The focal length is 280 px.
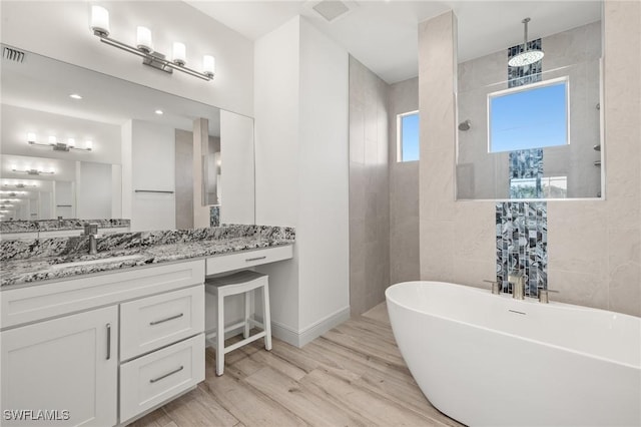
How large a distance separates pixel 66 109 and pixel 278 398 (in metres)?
2.18

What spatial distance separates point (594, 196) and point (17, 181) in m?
3.41

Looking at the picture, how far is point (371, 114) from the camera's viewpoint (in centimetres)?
321

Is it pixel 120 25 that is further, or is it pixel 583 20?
pixel 583 20

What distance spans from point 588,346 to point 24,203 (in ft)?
10.7

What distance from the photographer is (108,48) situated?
1.80 metres

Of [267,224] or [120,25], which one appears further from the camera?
[267,224]

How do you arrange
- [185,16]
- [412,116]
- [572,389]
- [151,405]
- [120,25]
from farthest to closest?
[412,116]
[185,16]
[120,25]
[151,405]
[572,389]

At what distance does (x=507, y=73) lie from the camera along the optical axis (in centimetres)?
273

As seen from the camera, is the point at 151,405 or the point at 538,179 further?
the point at 538,179

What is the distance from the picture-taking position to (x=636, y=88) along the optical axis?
5.28ft

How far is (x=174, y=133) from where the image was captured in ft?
7.18

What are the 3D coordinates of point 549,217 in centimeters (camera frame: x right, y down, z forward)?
(154, 2, 188)

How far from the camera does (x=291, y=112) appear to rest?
7.66ft

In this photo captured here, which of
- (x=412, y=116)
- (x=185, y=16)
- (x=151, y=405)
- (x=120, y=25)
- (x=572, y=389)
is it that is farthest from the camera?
(x=412, y=116)

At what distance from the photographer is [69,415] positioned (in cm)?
123

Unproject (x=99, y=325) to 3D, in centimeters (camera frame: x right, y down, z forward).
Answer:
(-103, 52, 131)

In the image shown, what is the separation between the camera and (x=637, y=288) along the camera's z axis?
1.60 metres

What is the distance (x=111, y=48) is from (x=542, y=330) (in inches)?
128

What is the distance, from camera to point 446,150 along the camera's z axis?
224cm

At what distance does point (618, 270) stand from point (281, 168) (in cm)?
234

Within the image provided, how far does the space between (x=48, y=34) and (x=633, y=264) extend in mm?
3583

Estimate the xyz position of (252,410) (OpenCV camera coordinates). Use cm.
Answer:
(-38, 112, 159)
